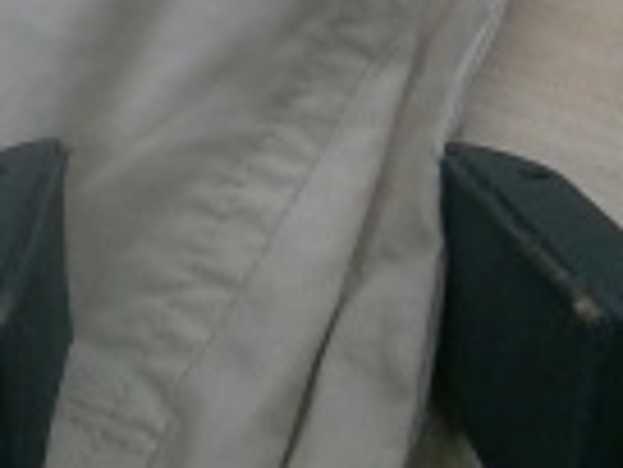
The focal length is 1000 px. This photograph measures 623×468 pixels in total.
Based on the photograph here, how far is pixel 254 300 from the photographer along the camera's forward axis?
9.4cm

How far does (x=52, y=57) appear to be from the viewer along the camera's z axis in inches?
3.78

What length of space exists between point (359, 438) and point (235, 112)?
0.106 ft

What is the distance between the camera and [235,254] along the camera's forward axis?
9.5 cm

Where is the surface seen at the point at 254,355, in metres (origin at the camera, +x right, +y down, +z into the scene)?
(-0.006, 0.011, 0.093)

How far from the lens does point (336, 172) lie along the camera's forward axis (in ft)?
0.319

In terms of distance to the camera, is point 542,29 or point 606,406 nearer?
point 606,406

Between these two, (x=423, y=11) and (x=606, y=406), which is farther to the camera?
(x=423, y=11)

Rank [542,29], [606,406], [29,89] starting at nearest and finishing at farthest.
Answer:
[606,406] < [29,89] < [542,29]

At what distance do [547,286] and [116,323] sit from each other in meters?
0.039

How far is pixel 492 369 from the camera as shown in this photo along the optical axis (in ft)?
0.278

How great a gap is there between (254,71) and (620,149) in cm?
4.9

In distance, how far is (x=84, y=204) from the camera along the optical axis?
0.306ft

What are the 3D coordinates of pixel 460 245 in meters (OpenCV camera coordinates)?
(0.013, 0.001, 0.090)

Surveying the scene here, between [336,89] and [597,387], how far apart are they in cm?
4.1

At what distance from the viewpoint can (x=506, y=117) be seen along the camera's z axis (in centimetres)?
11.5

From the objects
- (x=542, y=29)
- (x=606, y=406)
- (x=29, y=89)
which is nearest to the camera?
(x=606, y=406)

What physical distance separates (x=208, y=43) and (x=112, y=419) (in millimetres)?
37

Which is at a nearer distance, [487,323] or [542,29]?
[487,323]

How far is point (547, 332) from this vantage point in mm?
76

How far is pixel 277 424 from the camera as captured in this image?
9.2cm

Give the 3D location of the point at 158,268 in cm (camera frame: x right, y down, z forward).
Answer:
(-1.5, 0.3, 9.4)

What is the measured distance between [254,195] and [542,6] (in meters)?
0.051
